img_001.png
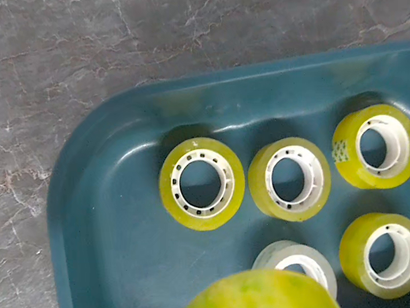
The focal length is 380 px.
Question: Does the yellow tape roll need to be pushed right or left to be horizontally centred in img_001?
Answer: left

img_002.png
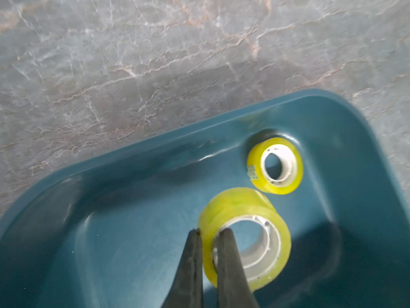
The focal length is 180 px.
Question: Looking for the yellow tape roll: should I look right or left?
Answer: right

